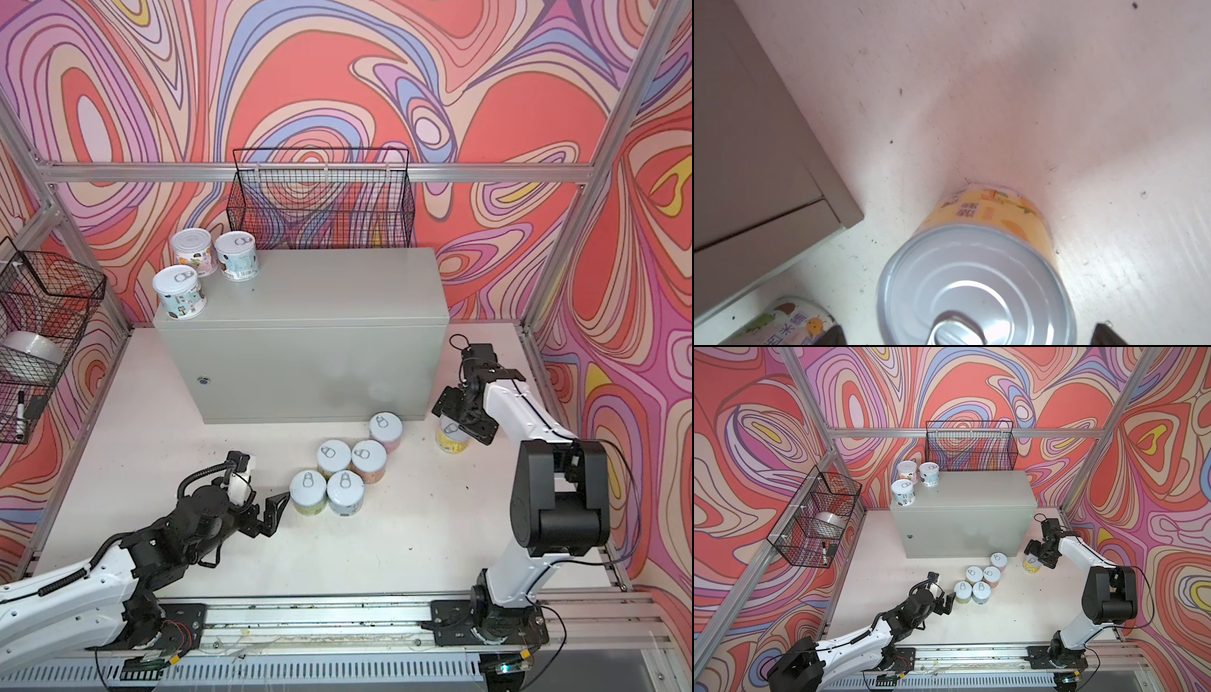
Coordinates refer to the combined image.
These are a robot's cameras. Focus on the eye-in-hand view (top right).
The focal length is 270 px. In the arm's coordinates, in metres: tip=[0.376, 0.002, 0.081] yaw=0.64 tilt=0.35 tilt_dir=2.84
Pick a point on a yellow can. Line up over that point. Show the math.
Yellow can: at (976, 312)
Where the gripper would land: (962, 333)
Gap right in the image ≈ 0.005 m
Gap up in the image ≈ 0.006 m
Image right, in the arm's axes = (cos(yaw), sin(yaw)) = (cos(0.64), sin(0.64)) = (0.802, 0.597)
Image up, in the arm's axes = (-sin(yaw), cos(yaw)) = (-0.597, 0.802)
Move = gap right × image right + gap up × image up = 0.005 × (0.802, 0.597) + 0.006 × (-0.597, 0.802) = (0.000, 0.008) m
New position = tip + move = (0.376, 0.002) + (0.000, 0.008) = (0.376, 0.010) m
Length of the move = √(0.000² + 0.008²) = 0.008 m
Lined up before moving (within 0.02 m)? 0.008 < 0.02, so yes
